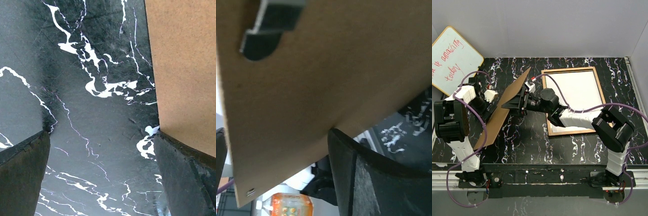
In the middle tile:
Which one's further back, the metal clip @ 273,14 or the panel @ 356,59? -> panel
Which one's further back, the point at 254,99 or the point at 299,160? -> point at 299,160
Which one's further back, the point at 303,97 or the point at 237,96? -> point at 303,97
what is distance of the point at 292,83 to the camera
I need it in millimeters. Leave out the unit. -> 78
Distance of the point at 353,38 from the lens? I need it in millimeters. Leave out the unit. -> 80
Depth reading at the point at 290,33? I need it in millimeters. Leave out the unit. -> 58
